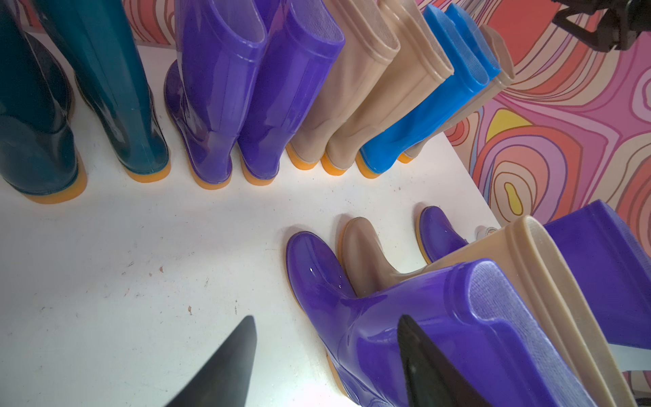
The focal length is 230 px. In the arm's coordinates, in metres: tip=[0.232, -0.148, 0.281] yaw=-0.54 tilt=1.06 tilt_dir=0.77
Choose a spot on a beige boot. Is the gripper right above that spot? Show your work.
Beige boot: pixel (419, 70)
Spot straight below the gripper: (244, 339)
Error right in the image ≈ 0.138 m
Error up in the image ≈ 0.282 m
Image right, in the arm's axes = (cos(yaw), sin(yaw)) = (cos(-0.54), sin(-0.54)) = (0.858, -0.514)
Image up, in the arm's axes = (-sin(yaw), cos(yaw)) = (0.514, 0.858)
Move = error right · image right + error up · image up = 0.138 · (0.858, -0.514) + 0.282 · (0.514, 0.858) = (0.263, 0.171) m
New position = tip + move = (0.232, -0.148) + (0.263, 0.171) = (0.495, 0.023) m
Distance to move = √(0.263² + 0.171²) = 0.314 m
Lined up (within 0.02 m)? 0.314 ≥ 0.02, so no
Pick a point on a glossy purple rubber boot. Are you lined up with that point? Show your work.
Glossy purple rubber boot: pixel (593, 239)
Spot straight below the gripper: (244, 339)
Error right in the image ≈ 0.375 m
Error up in the image ≈ 0.100 m
Image right, in the arm's axes = (cos(yaw), sin(yaw)) = (cos(-0.54), sin(-0.54)) = (0.858, -0.514)
Image up, in the arm's axes = (-sin(yaw), cos(yaw)) = (0.514, 0.858)
Move = error right · image right + error up · image up = 0.375 · (0.858, -0.514) + 0.100 · (0.514, 0.858) = (0.373, -0.107) m
New position = tip + move = (0.232, -0.148) + (0.373, -0.107) = (0.605, -0.255) m
Distance to move = √(0.373² + (-0.107)²) = 0.388 m
Lined up (within 0.02 m)? 0.388 ≥ 0.02, so no
